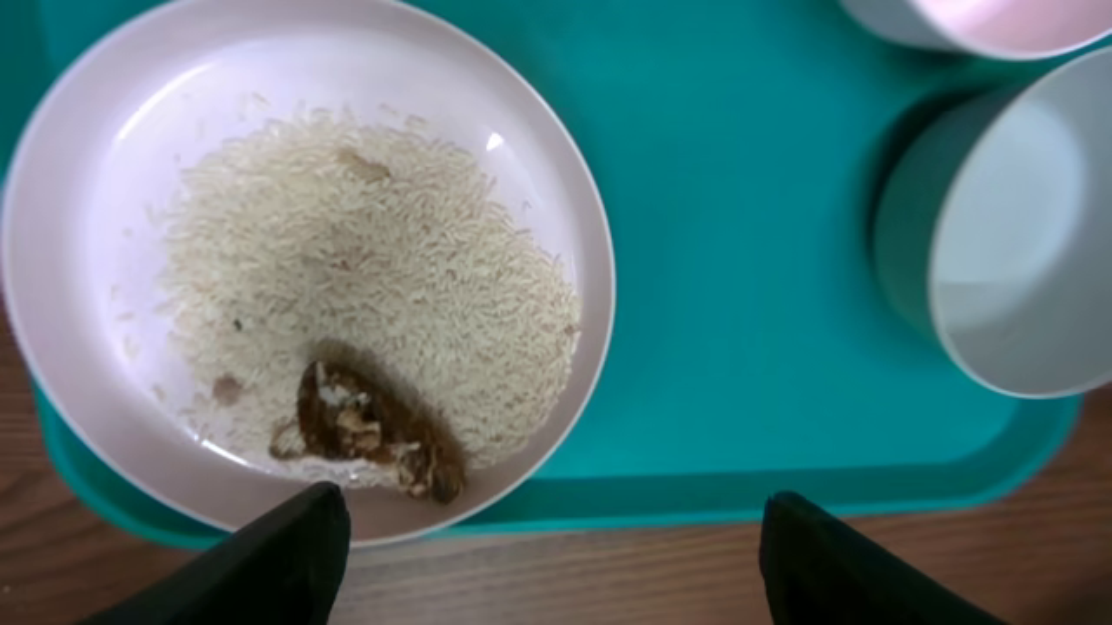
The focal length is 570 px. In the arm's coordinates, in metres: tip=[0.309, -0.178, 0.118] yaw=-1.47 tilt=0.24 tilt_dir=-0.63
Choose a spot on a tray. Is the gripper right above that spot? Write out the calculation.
Tray: at (742, 110)
Spot straight below the gripper: (503, 320)
Offset right in the picture ≈ 0.089 m
Offset up in the picture ≈ 0.074 m
Picture right, in the arm's axes = (cos(yaw), sin(yaw)) = (cos(-1.47), sin(-1.47)) = (0.101, -0.995)
Picture up, in the arm's axes = (-sin(yaw), cos(yaw)) = (0.995, 0.101)
Move = offset right × picture right + offset up × picture up = 0.089 × (0.101, -0.995) + 0.074 × (0.995, 0.101) = (0.083, -0.081) m
Target = tip + move = (0.309, -0.178) + (0.083, -0.081) = (0.392, -0.259) m
Distance to move = √(0.083² + (-0.081)²) = 0.116 m
Lined up (within 0.02 m)? 0.116 ≥ 0.02, so no
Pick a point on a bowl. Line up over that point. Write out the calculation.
Bowl: at (141, 106)
Spot straight below the gripper: (503, 320)
Offset right in the picture ≈ -0.105 m
Offset up in the picture ≈ 0.072 m
Picture right, in the arm's axes = (cos(yaw), sin(yaw)) = (cos(-1.47), sin(-1.47)) = (0.101, -0.995)
Picture up, in the arm's axes = (-sin(yaw), cos(yaw)) = (0.995, 0.101)
Move = offset right × picture right + offset up × picture up = -0.105 × (0.101, -0.995) + 0.072 × (0.995, 0.101) = (0.061, 0.112) m
Target = tip + move = (0.309, -0.178) + (0.061, 0.112) = (0.370, -0.066) m
Distance to move = √(0.061² + 0.112²) = 0.128 m
Already lined up (within 0.02 m)? 0.128 ≥ 0.02, so no
